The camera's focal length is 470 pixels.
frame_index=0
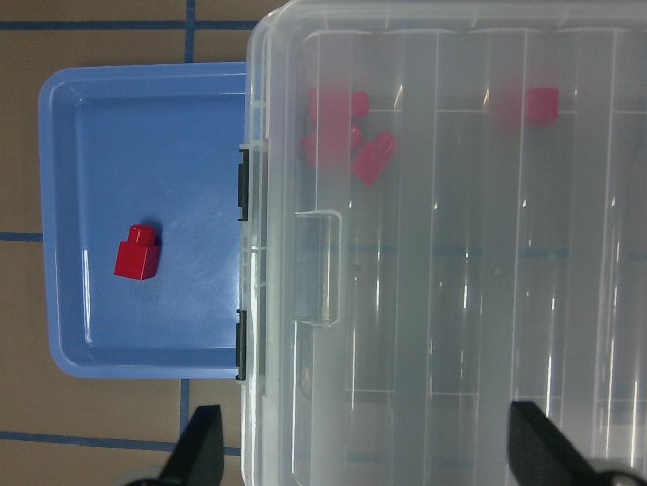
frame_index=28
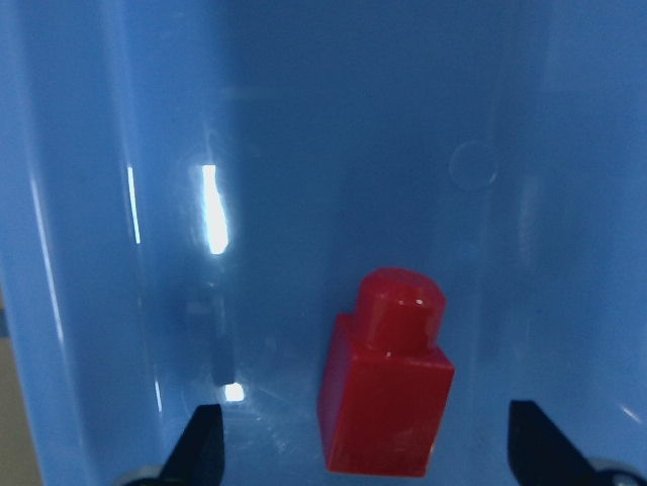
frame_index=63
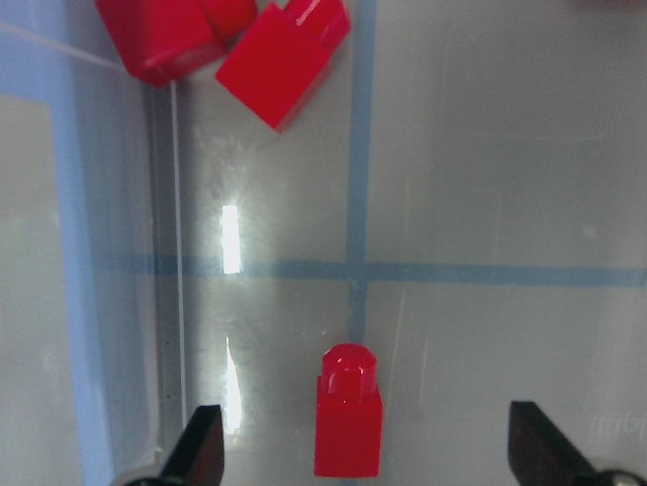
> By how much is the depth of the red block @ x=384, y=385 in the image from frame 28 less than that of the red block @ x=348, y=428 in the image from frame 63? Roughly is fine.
5 inches.
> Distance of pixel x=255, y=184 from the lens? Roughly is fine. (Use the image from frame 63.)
10 inches.
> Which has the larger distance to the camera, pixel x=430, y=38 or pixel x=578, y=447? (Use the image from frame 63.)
Pixel x=578, y=447.
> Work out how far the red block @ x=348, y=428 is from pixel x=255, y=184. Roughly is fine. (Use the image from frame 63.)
6 inches.
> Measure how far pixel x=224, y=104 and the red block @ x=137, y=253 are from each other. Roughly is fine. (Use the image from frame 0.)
7 inches.
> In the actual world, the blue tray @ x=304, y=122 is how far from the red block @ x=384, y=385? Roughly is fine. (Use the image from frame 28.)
3 inches.
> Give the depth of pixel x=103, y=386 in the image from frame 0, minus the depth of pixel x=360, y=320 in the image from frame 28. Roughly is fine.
15 inches.
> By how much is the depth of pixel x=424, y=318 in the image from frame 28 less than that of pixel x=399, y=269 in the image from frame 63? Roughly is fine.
5 inches.
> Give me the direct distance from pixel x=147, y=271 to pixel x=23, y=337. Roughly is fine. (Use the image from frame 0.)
7 inches.
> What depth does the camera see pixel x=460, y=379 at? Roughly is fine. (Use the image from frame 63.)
11 inches.
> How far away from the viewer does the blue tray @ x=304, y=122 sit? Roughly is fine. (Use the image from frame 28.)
5 inches.
